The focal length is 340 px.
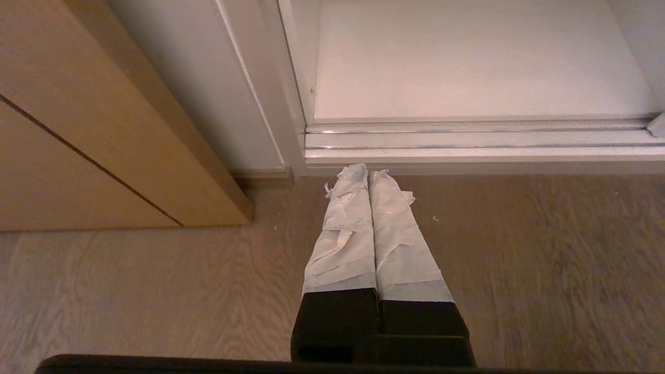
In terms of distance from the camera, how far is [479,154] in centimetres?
74.0

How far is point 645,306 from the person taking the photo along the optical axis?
65.4 cm

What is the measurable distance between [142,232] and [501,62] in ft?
3.131

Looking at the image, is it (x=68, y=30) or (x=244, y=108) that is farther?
(x=244, y=108)

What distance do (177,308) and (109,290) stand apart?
0.550 ft

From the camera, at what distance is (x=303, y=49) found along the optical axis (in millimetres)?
633

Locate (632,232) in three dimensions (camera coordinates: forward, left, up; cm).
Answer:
(71.5, -63.6, -8.7)

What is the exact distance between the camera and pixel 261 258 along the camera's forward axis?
0.739 m

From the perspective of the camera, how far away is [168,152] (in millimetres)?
476

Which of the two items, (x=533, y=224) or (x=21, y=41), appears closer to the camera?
(x=21, y=41)

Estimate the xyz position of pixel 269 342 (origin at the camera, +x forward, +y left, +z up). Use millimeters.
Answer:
(666, 126, -298)

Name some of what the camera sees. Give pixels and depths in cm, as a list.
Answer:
- wood floor (156, 291): 72.4 cm
- ribbed floor track (468, 140): 75.2 cm
- tan wooden panel (78, 130): 42.6 cm

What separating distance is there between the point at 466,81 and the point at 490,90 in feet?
0.191

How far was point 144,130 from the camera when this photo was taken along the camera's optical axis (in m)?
0.427

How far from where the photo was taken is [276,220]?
77.5 cm

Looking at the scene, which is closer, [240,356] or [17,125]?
[17,125]

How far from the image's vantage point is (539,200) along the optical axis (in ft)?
2.484

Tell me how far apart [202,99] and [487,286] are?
2.104 feet
